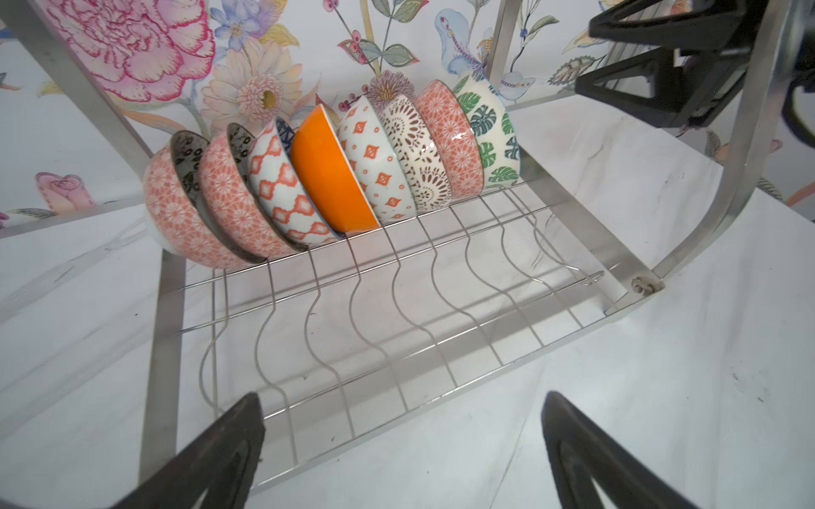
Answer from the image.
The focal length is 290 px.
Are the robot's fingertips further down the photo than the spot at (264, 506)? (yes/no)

no

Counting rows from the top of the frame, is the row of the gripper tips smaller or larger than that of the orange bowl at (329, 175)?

larger

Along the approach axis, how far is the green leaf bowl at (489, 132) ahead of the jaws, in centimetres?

20.6 centimetres

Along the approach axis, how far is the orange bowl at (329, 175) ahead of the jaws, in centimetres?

15.8 centimetres

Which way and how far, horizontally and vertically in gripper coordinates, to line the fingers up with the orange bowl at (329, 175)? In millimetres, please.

57 millimetres to the left / 35 millimetres up

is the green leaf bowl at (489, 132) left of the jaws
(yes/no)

no

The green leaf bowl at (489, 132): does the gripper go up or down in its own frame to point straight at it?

up

